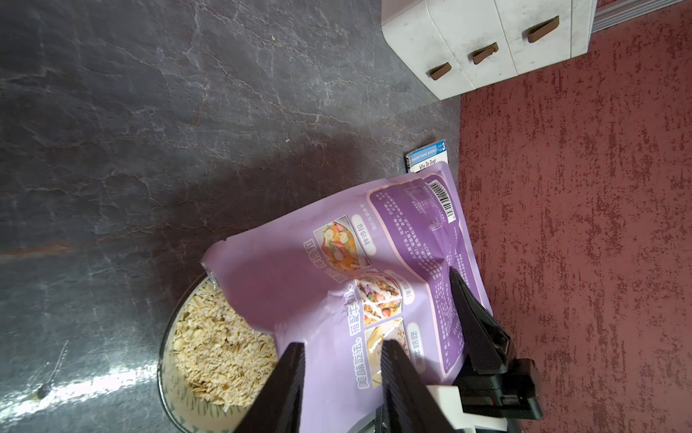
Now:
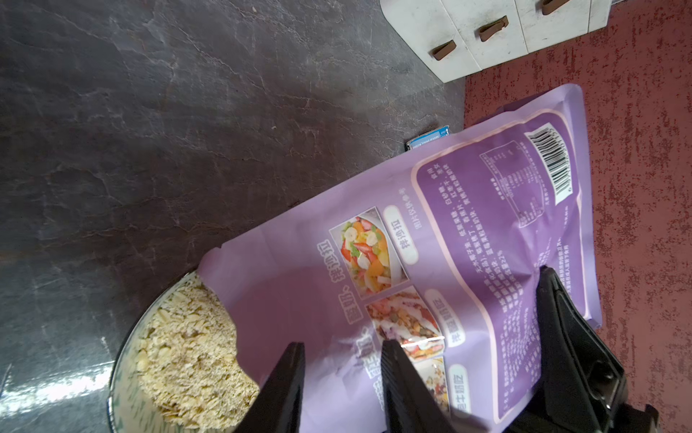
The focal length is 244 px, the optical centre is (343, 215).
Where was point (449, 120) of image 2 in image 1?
[446, 135]
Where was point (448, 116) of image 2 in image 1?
[444, 130]
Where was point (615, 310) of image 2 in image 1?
[605, 317]
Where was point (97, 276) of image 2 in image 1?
[138, 267]
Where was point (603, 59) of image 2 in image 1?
[587, 81]
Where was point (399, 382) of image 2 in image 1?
on the gripper
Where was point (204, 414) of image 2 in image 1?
[229, 391]
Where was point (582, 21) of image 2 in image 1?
[565, 48]
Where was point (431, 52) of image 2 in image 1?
[429, 73]
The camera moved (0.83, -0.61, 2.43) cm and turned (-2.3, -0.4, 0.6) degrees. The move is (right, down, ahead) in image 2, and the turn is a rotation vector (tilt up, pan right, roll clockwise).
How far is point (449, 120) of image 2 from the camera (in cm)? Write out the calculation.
Same point in image 1: (446, 135)
Lens distortion: small
Without the rotation = (446, 135) rotated by (2.3, 0.4, -0.6) degrees = (449, 123)
Parallax in y = 123 - 120 = 3 px, too small to triangulate
Estimated depth ≈ 58.0 cm
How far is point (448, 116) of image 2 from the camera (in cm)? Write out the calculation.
Same point in image 1: (444, 130)
Lens distortion: small
Without the rotation = (444, 130) rotated by (2.3, 0.4, -0.6) degrees = (447, 117)
Parallax in x = 447 - 448 = -1 px, too small to triangulate
Estimated depth ≈ 57.0 cm
